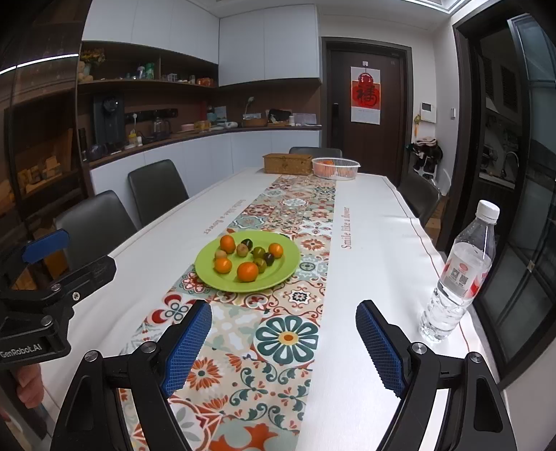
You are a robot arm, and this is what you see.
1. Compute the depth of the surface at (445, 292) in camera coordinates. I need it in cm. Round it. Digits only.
22
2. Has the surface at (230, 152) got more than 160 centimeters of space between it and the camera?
Yes
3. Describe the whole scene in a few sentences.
A long white table with a colourful floral and tile-patterned strip down its middle stands in a kitchen or dining room, with dark chairs along its sides. A green plate of fruit sits on the patterned strip, a clear plastic bottle with a white cap stands on the right, and two baskets are at the far end. Behind the table are white cabinets, a cluttered counter and a dark door with a red and white paper hanging on it, while black gripper parts with blue pads show in the foreground.
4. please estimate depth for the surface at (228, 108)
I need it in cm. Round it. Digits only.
224
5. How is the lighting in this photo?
The room is brightly and fairly evenly lit, with the white tabletop looking very bright.
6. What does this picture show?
It shows black gripper jaws with blue pads in front of a long dining table that holds a plate of fruit, a plastic bottle and some baskets.
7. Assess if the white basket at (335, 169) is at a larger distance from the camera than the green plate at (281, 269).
Yes
